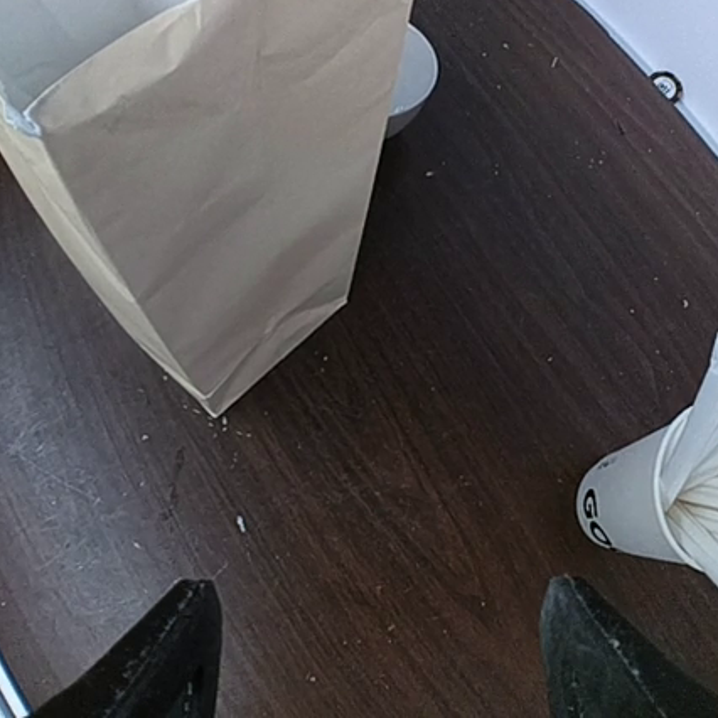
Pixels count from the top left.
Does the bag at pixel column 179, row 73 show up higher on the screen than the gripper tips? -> yes
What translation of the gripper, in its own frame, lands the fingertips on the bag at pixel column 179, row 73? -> 0.041 meters left; 0.089 meters up; 0.052 meters forward
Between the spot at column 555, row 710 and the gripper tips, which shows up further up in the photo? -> the gripper tips
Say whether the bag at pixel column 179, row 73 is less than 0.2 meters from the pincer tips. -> yes
